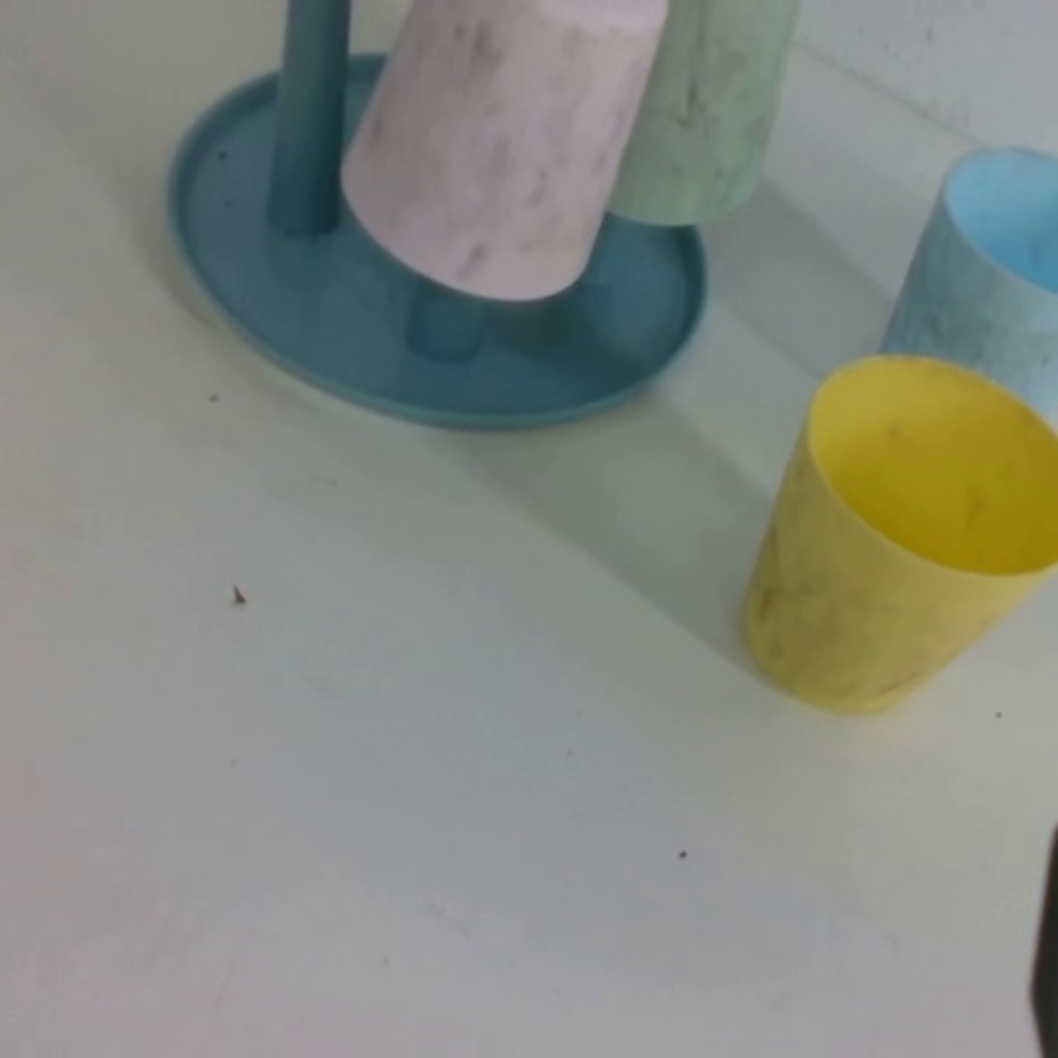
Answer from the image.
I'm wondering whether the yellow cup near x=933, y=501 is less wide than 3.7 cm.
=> no
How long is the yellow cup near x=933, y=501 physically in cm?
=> That's around 10.0 cm.
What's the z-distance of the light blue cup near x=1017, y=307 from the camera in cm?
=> Depth: 40.5 cm.
